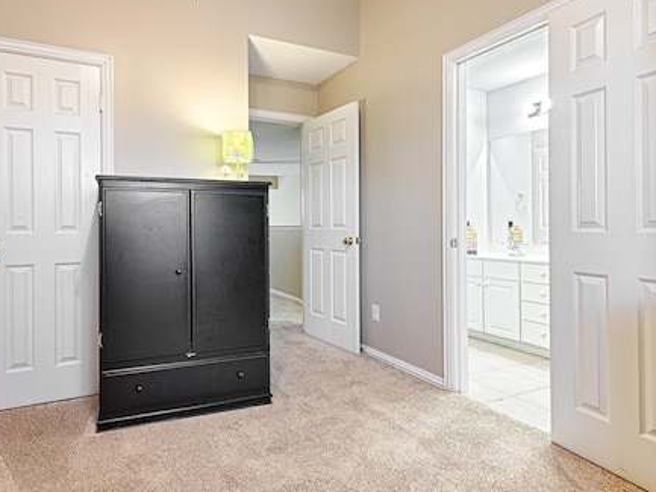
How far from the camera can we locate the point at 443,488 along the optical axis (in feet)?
6.02

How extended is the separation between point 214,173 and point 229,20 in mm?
1119

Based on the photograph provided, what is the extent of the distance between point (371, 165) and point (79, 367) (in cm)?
255

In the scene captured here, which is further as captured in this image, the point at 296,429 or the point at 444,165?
the point at 444,165

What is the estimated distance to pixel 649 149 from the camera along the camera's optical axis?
1.85 metres

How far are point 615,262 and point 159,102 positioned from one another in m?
2.64

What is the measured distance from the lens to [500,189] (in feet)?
15.7

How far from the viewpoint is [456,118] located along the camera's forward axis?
288cm

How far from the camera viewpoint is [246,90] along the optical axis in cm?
314

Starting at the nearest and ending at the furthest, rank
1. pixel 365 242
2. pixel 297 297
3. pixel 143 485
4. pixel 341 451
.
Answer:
pixel 143 485
pixel 341 451
pixel 365 242
pixel 297 297

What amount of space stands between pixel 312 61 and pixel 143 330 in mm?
2618

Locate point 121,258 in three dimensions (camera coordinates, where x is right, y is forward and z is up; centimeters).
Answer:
(-109, 221, -6)

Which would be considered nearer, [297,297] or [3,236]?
[3,236]

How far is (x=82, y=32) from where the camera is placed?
2.53m

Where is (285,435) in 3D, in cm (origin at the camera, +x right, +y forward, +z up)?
(-22, 221, -94)

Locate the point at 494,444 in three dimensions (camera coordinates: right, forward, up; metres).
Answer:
(0.77, 2.25, -0.94)

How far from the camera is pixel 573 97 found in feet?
6.92

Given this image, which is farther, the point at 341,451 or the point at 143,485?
the point at 341,451

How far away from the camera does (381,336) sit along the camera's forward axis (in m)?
3.54

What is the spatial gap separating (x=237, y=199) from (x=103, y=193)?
73cm

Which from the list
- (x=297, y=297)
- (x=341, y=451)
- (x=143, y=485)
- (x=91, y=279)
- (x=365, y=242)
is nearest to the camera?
(x=143, y=485)

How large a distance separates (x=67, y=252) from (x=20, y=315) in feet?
1.46

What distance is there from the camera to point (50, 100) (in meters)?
2.44
